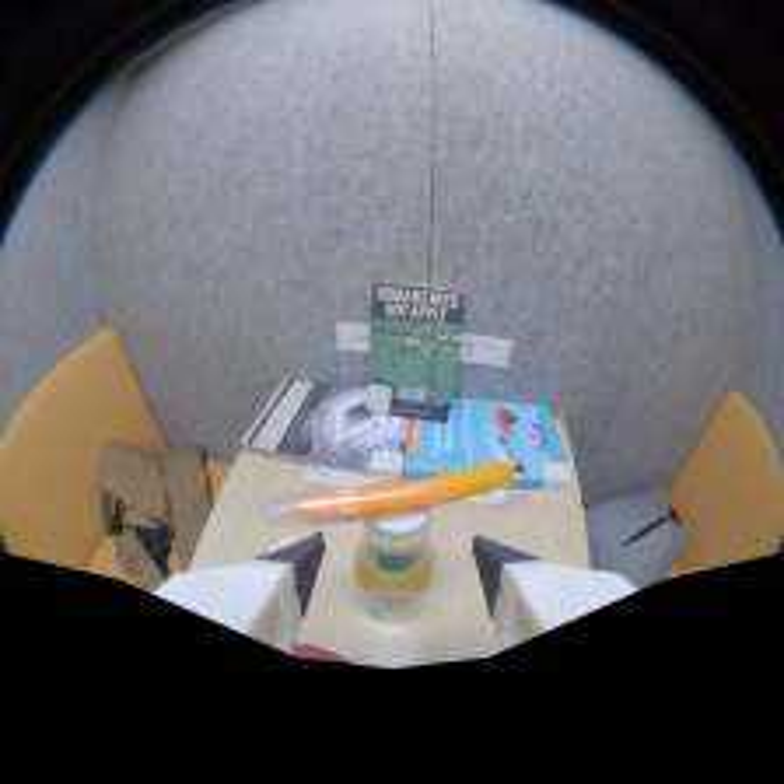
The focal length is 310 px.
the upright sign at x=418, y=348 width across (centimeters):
13.7
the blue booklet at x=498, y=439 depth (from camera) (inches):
18.3
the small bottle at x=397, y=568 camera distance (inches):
7.0
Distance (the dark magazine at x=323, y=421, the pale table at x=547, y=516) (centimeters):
38.0
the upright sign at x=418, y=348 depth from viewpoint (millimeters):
470
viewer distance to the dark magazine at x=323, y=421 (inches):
19.5
